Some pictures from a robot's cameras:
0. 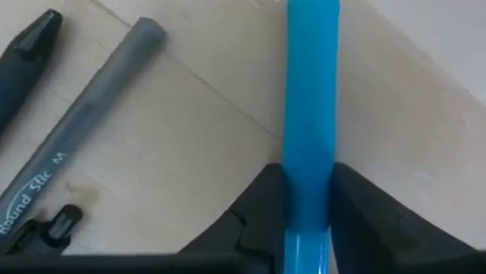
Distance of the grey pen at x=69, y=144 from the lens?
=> 9.9 centimeters
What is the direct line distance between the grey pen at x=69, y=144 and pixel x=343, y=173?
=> 7.0 centimeters
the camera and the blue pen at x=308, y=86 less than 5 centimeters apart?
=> No
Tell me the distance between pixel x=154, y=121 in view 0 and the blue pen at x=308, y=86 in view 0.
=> 4.2 centimeters
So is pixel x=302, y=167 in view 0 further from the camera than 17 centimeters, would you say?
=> No
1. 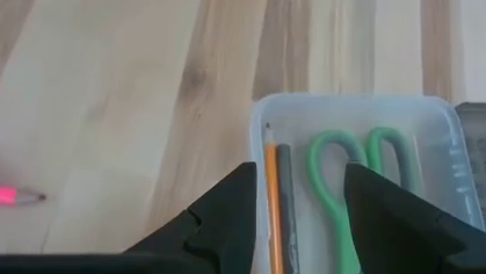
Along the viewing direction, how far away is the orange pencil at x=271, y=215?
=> 21.1 centimeters
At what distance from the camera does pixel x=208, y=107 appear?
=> 22.3 centimeters
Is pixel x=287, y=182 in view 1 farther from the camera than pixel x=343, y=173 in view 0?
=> Yes
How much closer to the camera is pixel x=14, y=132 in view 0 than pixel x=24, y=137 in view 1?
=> 9.0 centimeters
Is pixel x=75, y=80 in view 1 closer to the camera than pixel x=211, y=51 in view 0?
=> No
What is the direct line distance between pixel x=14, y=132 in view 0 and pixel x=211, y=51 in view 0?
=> 5.6 centimeters
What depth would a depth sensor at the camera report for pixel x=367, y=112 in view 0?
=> 10.1 centimeters
